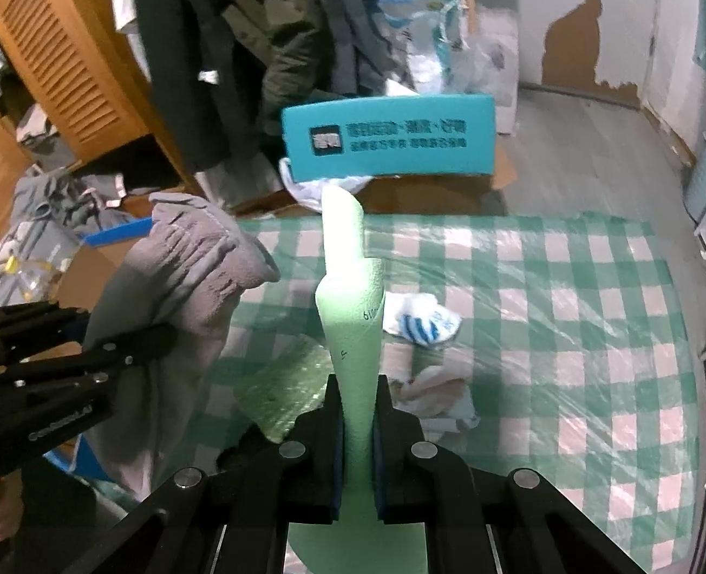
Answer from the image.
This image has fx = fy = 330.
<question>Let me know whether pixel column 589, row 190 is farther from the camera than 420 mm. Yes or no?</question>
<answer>Yes</answer>
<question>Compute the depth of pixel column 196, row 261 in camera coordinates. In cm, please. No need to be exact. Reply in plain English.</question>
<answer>Looking through the camera, pixel column 196, row 261 is about 16 cm away.</answer>
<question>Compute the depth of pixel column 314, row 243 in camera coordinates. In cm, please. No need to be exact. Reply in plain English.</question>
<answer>Along the camera's viewing axis, pixel column 314, row 243 is 41 cm out.</answer>
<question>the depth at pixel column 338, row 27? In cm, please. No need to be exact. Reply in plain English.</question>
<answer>In this image, the depth of pixel column 338, row 27 is roughly 41 cm.</answer>
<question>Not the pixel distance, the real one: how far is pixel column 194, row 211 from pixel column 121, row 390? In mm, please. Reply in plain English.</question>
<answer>A string stretched from pixel column 194, row 211 to pixel column 121, row 390 would measure 108 mm.</answer>
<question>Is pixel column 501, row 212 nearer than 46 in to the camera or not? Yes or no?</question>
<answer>Yes</answer>
